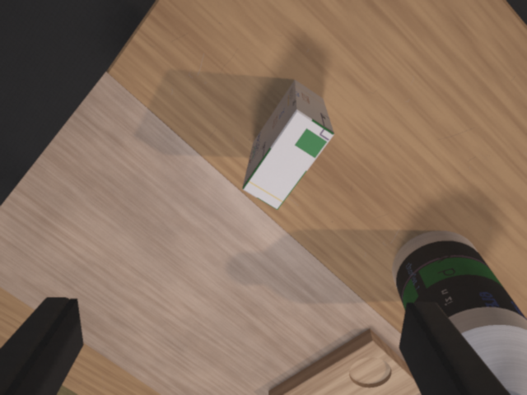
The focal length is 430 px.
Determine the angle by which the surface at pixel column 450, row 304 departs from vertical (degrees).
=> 0 deg.
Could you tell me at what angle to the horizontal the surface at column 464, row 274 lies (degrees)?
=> 90 deg.
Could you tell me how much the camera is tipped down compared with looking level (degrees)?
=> 64 deg.
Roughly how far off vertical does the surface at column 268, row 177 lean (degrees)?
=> 90 deg.
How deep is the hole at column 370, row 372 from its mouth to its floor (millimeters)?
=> 5 mm.
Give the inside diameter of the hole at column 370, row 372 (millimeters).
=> 38 mm.
